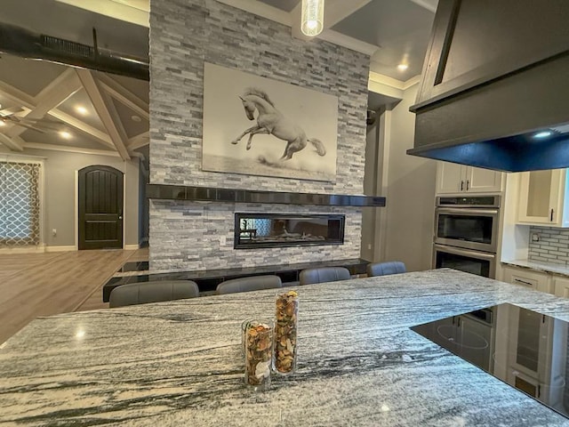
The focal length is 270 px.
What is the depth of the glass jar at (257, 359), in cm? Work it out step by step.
Edge pixels: (257, 322), (257, 389)
Actual size ≈ 17.4 cm
Apparent size = 389 − 322 = 67 px
Depth = focal length × actual size / apparent size = 270 × 17.4 / 67 = 70.1 cm
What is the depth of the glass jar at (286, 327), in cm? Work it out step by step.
Edge pixels: (287, 291), (284, 374)
Actual size ≈ 24.2 cm
Apparent size = √((287 − 284)² + (374 − 291)²) = 83 px
Depth = focal length × actual size / apparent size = 270 × 24.2 / 83 = 78.7 cm
